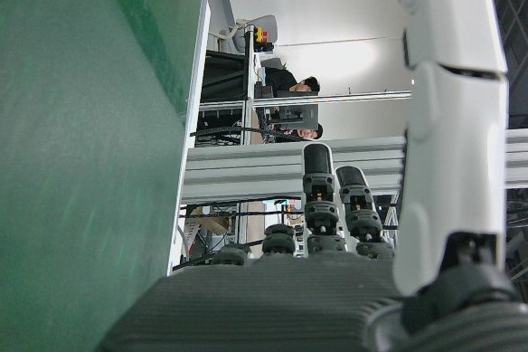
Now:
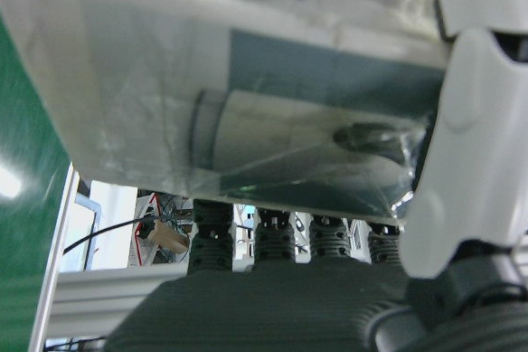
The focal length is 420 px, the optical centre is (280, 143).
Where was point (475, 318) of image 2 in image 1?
on the gripper
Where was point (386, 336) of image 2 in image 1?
moved
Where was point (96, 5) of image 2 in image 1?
out of view
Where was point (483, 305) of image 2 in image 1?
on the gripper
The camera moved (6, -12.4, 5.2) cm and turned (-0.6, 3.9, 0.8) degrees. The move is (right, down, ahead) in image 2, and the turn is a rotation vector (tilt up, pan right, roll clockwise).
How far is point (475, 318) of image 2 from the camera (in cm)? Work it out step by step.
Same point in image 1: it moves with the camera, so can't triangulate
Estimated depth ≈ 7.1 cm
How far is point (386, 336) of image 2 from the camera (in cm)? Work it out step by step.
Same point in image 1: it moved, so can't triangulate
Estimated depth ≈ 8.0 cm
